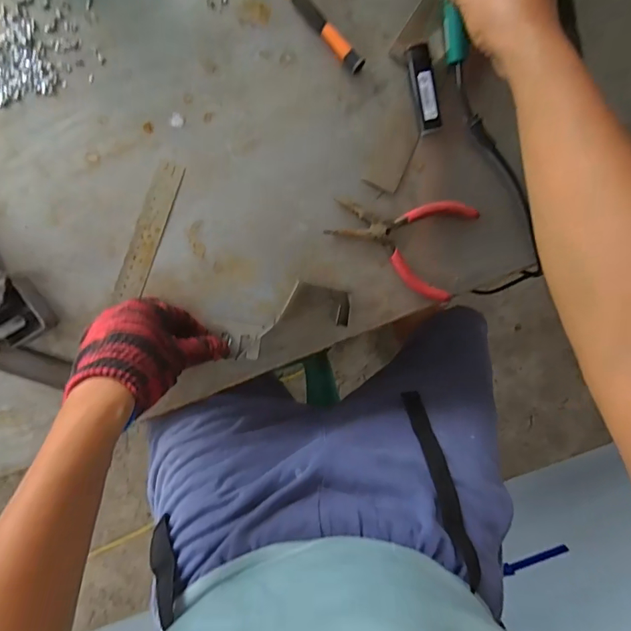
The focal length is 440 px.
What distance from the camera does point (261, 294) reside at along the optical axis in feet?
1.48

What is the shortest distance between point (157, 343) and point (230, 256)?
0.12 metres

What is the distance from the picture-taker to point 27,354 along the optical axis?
1.423ft

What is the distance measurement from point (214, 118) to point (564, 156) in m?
0.31

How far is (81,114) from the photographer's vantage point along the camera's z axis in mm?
412

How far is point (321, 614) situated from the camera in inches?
11.14

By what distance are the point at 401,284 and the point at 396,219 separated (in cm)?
6.7

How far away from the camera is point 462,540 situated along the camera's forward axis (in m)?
0.43

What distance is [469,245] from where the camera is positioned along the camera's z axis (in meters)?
0.46

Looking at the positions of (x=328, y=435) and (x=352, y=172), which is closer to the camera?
(x=352, y=172)

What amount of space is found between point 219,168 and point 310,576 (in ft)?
1.19

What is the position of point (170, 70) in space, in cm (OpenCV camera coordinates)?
(-13.8, -23.2, 41.3)

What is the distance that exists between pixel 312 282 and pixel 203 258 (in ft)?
0.37

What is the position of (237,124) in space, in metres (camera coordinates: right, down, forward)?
(-0.076, -0.186, 0.422)

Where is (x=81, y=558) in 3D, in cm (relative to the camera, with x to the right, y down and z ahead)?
(-16.6, 17.2, 30.8)

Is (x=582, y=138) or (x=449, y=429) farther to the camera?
(x=449, y=429)

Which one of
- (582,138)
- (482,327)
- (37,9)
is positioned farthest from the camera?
(482,327)

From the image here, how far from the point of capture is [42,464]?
0.957 ft

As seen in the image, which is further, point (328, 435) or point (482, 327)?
point (482, 327)

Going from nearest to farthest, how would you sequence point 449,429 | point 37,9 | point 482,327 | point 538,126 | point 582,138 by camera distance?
1. point 582,138
2. point 538,126
3. point 37,9
4. point 449,429
5. point 482,327

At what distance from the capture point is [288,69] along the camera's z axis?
1.377ft

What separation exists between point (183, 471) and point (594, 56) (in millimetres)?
595

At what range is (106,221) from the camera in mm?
426
